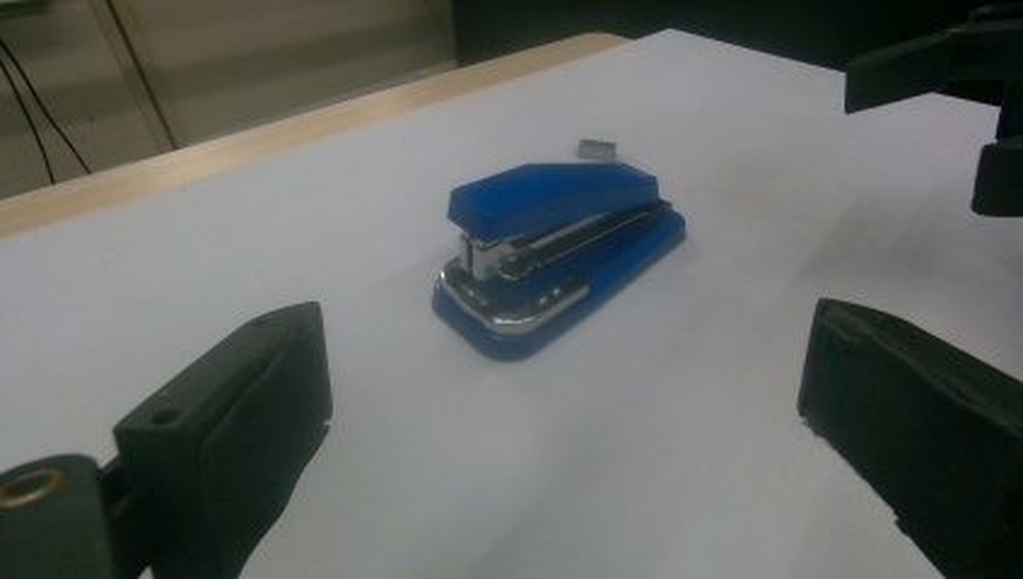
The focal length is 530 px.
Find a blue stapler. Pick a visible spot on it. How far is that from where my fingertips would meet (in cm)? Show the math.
Where the fingertips would meet: pixel (556, 324), depth ≈ 11.4 cm
Blue stapler: pixel (565, 225), depth ≈ 22.2 cm
Forward = object depth − fingertip depth = 22.2 − 11.4 = 10.8 cm
Right of the fingertips ≈ 1.3 cm
Down from the fingertips ≈ -3.5 cm
Distance = √(forward² + right² + down²) = √(10.8² + 1.3² + (-3.5)²) = 11.4 cm
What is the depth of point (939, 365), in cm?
6.8
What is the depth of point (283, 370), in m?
0.075
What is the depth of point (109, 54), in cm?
110.9
